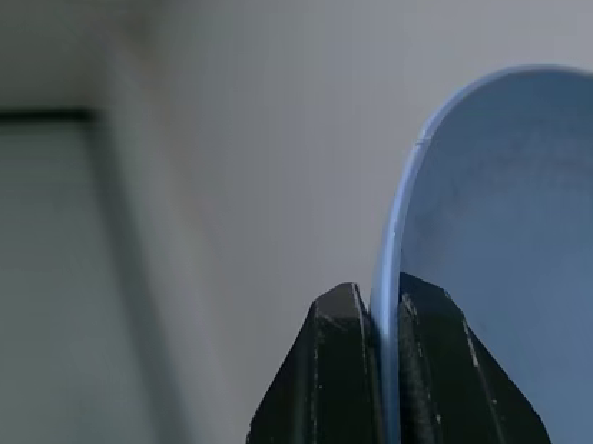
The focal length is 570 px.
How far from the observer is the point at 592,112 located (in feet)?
0.500

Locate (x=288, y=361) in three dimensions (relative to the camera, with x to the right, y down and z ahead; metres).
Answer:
(-0.001, 0.018, 0.071)

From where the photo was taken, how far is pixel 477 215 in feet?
0.425

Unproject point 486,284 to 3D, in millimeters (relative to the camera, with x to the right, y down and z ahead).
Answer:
(44, 15, 129)

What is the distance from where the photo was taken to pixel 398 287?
7.9 centimetres

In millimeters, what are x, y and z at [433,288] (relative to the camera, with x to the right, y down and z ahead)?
(20, 10, 80)

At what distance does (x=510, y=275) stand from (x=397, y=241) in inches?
2.46

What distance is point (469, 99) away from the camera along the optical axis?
0.123 meters

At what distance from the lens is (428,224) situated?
4.61 inches

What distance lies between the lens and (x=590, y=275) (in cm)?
15.4

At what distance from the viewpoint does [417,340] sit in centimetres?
7.1

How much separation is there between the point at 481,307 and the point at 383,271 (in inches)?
2.19

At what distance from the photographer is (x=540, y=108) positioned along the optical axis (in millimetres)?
141

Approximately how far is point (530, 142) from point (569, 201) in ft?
0.081

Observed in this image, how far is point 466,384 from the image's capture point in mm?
65

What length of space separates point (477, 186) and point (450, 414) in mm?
78
